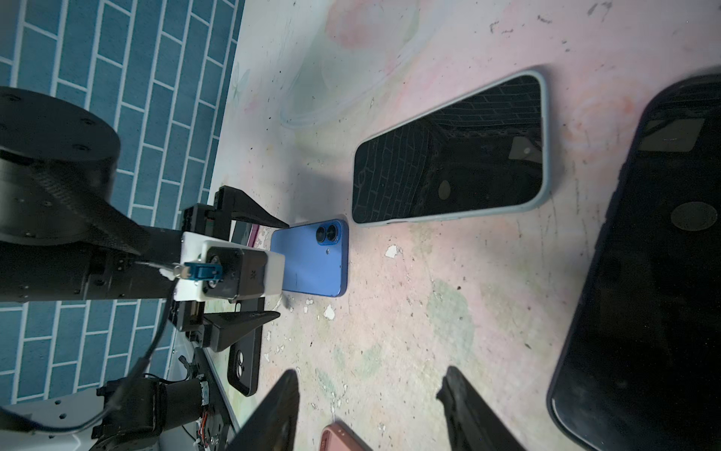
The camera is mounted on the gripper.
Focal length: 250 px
Q: How far must the jaws travel forward to reach the level of the blue-edged phone? Reply in plain English.
A: Measured along the approach axis, the fingertips are short of the blue-edged phone by 0.177 m.
Q: Is the blue-edged phone leftward or rightward of the gripper? Reply in plain English.
A: Compared with the jaws, the blue-edged phone is off to the left.
